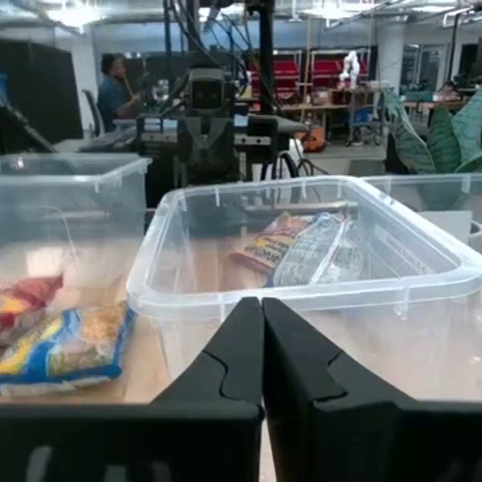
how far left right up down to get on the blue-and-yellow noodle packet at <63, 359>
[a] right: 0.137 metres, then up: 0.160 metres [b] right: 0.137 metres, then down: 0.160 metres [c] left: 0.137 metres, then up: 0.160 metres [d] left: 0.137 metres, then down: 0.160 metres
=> d
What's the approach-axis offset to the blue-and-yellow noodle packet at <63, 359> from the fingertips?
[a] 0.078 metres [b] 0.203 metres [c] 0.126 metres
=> b
